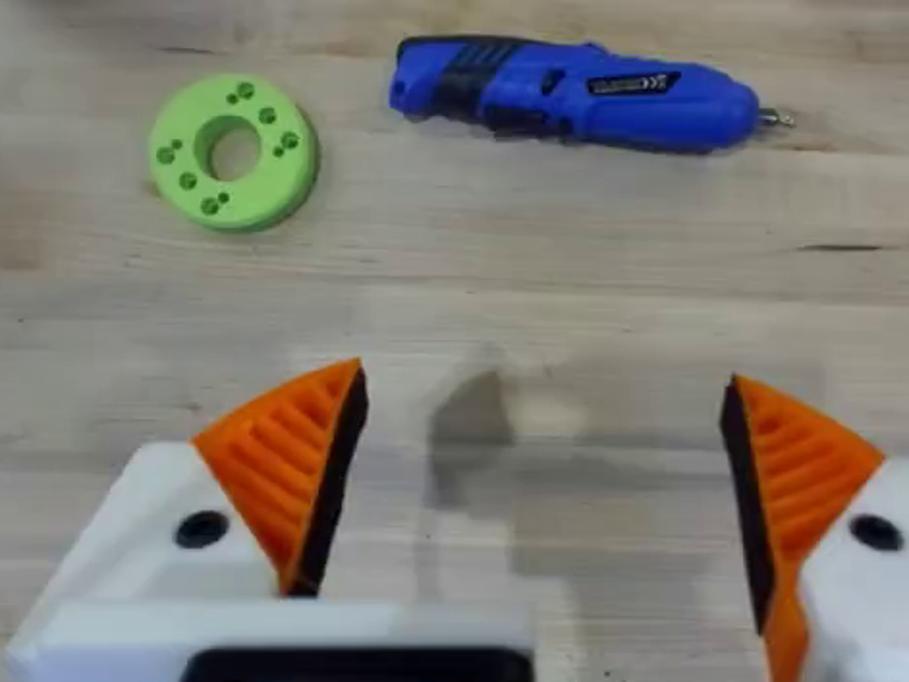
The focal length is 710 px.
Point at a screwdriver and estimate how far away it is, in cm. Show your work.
Pixel: (568, 97)
Opposite edges: (392, 74), (781, 114)
Span in the image = √((781 − 392)² + (114 − 74)²) = 391 px
True span ≈ 23.1 cm
Distance = focal length × true span ÷ span in the image = 710 × 23.1 ÷ 391 = 41.9 cm
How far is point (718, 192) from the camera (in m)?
0.42
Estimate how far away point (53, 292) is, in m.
0.41
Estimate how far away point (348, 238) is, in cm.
41.6
